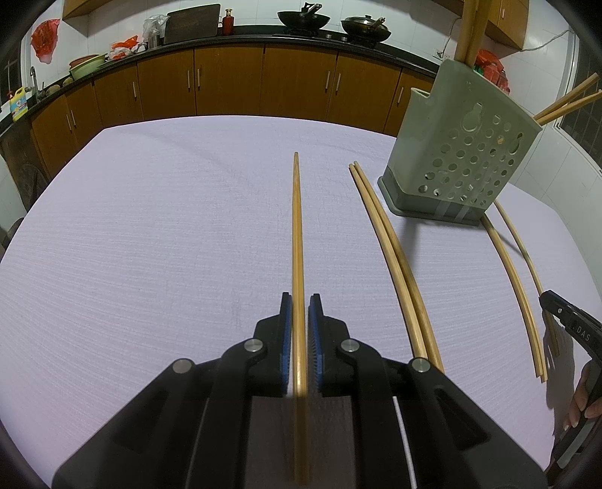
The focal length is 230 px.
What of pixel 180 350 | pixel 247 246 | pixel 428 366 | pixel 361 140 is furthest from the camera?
pixel 361 140

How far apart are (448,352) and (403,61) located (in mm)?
1443

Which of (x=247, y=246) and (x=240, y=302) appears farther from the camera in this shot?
(x=247, y=246)

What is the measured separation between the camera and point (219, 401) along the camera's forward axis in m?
0.052

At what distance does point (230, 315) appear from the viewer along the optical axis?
0.125m

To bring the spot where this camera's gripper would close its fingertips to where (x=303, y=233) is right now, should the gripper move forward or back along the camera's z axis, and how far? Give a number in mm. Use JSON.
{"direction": "forward", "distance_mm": 40}

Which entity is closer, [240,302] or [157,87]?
[240,302]

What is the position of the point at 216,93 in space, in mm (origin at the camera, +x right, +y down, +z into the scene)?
(-470, -853, 1027)

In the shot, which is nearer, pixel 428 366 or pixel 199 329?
pixel 428 366

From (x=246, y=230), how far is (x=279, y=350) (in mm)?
105

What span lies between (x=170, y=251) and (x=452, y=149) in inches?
8.99

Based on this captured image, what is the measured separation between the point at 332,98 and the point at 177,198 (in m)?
1.257

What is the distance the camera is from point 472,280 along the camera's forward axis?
0.532 feet

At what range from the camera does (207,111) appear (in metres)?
1.105

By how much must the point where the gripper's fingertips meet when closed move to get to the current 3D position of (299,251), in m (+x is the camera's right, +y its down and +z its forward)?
(0.000, -0.031, 0.025)

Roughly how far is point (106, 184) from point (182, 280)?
175 mm

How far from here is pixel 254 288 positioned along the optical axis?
137mm

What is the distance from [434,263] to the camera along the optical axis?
0.553 feet

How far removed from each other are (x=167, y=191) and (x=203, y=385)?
0.584 ft

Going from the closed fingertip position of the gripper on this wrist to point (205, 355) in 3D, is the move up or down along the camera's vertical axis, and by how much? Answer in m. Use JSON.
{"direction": "down", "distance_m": 0.025}

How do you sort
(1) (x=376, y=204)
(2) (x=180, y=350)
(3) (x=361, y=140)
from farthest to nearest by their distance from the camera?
(3) (x=361, y=140) > (1) (x=376, y=204) > (2) (x=180, y=350)

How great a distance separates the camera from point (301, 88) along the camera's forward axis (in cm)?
106.2

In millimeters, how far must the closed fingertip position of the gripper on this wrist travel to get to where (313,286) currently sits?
18

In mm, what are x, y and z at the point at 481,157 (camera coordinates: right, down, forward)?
(158, -78, 144)

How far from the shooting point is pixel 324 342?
0.274 feet

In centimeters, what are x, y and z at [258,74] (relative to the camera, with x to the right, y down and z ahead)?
(-22.4, -91.7, 97.3)

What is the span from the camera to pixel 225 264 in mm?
146
